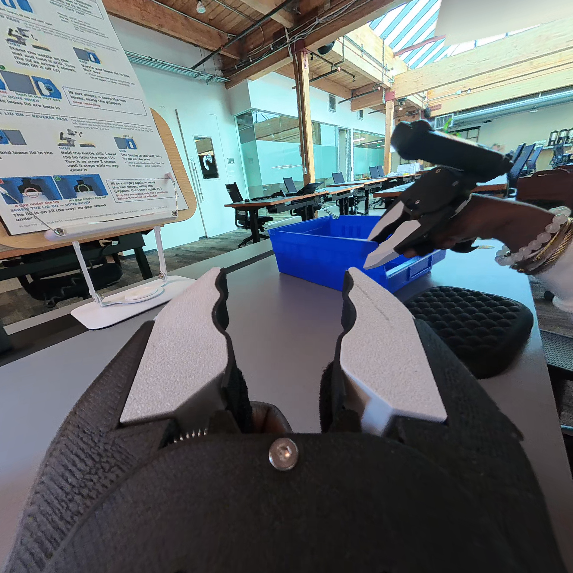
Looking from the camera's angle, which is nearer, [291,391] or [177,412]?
[177,412]

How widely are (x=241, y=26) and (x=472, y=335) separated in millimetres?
5983

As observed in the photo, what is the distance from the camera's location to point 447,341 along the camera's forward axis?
253 millimetres

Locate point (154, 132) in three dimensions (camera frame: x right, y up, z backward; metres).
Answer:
(-0.274, 0.319, -0.504)

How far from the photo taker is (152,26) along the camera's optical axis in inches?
136.39

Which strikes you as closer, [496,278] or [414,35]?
[496,278]

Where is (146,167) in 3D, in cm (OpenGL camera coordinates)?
(-28.0, 23.8, -48.6)

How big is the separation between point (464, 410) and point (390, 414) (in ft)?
0.06

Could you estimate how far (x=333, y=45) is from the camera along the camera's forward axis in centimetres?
418.7

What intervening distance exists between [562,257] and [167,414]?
0.40 meters

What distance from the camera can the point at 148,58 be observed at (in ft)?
12.05

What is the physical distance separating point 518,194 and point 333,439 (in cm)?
231.9

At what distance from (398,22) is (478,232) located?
6849 millimetres

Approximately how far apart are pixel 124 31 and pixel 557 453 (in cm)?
578.6

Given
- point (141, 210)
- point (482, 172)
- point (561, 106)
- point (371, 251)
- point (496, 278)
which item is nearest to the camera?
point (482, 172)

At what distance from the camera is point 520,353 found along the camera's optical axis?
0.25m

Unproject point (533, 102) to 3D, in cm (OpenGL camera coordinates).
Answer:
(498.9, 371.4, -493.3)

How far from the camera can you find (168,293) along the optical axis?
20.45 inches

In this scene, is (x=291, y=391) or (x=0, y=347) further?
(x=0, y=347)

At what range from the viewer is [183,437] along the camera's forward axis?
64 millimetres

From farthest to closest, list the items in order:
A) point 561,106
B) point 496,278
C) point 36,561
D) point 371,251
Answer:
point 561,106
point 496,278
point 371,251
point 36,561

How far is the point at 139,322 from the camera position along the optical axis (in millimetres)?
420

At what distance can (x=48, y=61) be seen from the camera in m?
0.39
